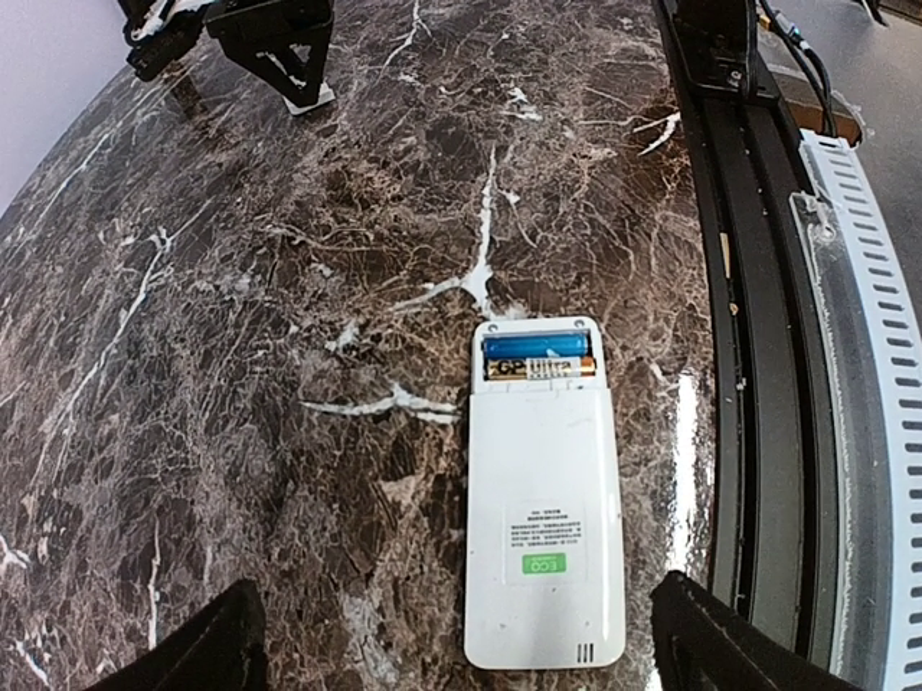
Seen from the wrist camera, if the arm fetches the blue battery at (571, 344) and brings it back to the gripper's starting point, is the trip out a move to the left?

No.

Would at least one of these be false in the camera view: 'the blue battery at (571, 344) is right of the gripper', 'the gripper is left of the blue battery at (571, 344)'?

No.

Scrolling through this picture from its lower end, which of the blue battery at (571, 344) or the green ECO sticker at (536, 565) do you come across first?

The green ECO sticker.

